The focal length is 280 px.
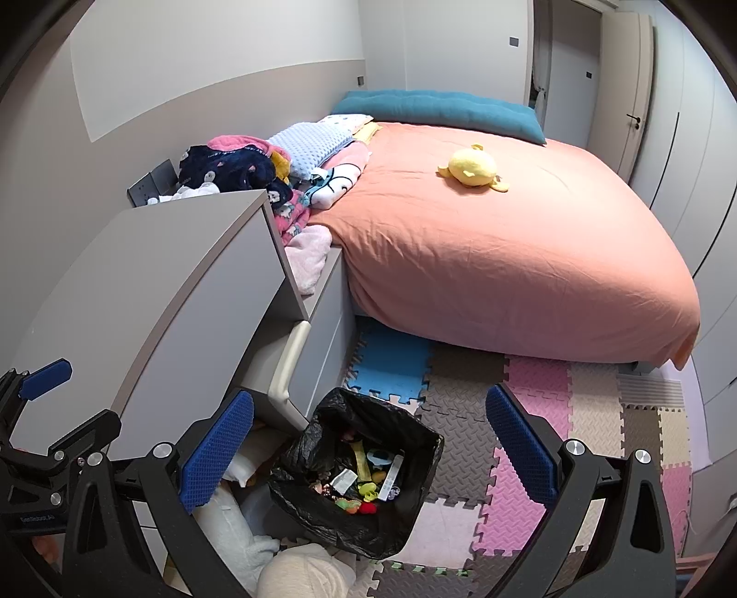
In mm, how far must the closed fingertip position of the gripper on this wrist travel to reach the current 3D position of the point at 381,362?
918

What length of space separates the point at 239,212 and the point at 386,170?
2.675 ft

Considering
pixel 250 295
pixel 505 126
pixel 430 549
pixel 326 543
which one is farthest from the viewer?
pixel 505 126

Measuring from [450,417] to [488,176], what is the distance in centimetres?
85.1

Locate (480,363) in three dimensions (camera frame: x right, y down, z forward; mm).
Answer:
(415, 199, 981)

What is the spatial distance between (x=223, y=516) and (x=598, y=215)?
5.299 feet

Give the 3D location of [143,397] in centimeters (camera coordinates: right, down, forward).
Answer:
(-23.3, 9.1, 21.3)

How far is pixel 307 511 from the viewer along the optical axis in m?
0.523

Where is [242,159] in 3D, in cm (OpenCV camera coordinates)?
(-30.7, -36.3, 56.7)

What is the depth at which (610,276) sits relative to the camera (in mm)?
638

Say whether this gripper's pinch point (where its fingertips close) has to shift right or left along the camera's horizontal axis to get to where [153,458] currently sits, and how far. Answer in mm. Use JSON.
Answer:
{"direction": "left", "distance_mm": 65}

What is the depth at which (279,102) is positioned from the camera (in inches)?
40.58

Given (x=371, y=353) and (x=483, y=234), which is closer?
(x=483, y=234)

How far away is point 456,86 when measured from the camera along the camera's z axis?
1.973 metres

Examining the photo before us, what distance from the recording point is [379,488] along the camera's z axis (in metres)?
0.711

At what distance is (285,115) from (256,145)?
731mm

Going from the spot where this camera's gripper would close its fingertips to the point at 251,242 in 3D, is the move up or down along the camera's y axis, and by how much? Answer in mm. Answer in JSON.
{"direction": "up", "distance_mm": 136}

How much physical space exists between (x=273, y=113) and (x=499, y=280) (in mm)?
1184

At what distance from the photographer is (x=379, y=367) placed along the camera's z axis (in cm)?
102.1

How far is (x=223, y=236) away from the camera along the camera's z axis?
32.0cm

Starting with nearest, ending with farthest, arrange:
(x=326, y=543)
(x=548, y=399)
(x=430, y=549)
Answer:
(x=326, y=543), (x=430, y=549), (x=548, y=399)

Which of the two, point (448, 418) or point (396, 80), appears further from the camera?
point (396, 80)

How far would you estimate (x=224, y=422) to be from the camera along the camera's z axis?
0.084 metres

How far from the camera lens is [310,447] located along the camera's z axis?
0.627 meters

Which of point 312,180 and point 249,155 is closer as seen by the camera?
point 249,155

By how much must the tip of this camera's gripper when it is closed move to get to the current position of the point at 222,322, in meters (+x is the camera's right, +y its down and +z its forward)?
(-0.199, -0.019, 0.217)

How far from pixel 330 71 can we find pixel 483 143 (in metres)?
1.154
